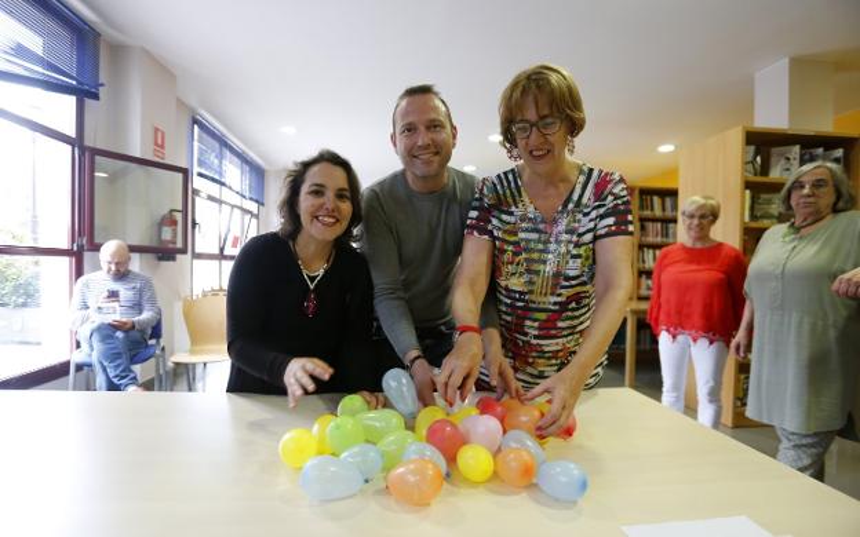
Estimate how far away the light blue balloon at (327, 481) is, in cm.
74.5
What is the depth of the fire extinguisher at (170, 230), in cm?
412.5
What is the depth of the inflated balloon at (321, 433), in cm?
90.2
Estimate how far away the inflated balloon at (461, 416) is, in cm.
99.4
